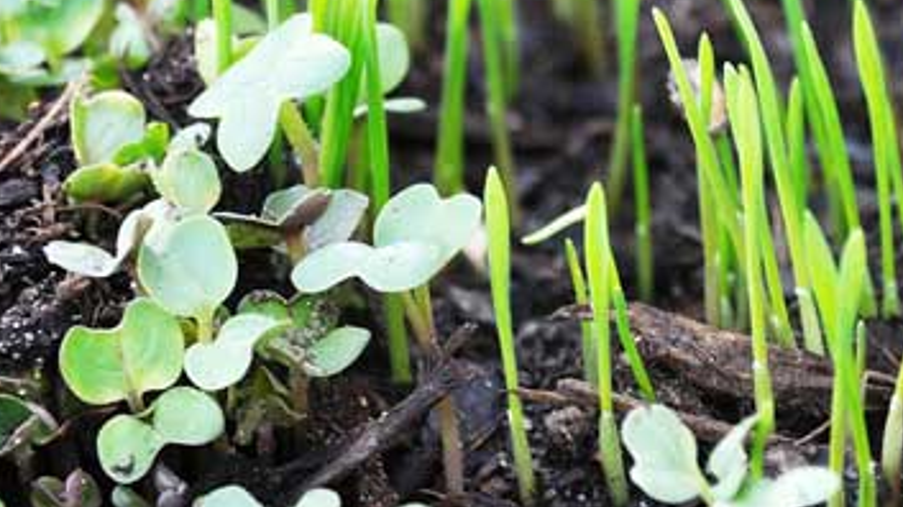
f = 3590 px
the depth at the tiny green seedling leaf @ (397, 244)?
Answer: Somewhere near 13.7in.
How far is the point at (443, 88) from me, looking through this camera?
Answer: About 17.4in.
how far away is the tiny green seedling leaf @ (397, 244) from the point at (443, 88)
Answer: 3.8in or so.
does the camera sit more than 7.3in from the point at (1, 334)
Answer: yes
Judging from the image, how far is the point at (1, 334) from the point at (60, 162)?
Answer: Somewhere around 1.1in.
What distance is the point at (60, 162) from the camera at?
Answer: It's about 14.6in away.
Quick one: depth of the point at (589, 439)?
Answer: Estimated at 14.6in.
